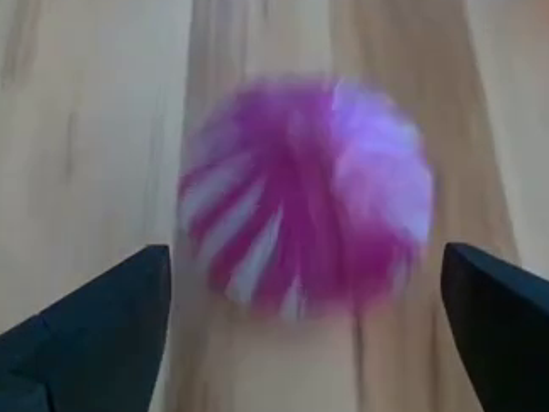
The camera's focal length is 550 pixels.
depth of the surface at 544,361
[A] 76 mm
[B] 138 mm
A
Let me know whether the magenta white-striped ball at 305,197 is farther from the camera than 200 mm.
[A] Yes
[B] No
B
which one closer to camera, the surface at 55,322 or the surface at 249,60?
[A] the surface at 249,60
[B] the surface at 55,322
B
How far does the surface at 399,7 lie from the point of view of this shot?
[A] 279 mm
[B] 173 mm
B
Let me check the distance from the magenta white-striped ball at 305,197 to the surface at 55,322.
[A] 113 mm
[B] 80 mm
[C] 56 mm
C
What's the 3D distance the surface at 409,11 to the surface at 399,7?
3 mm
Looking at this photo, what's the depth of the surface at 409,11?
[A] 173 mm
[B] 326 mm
A
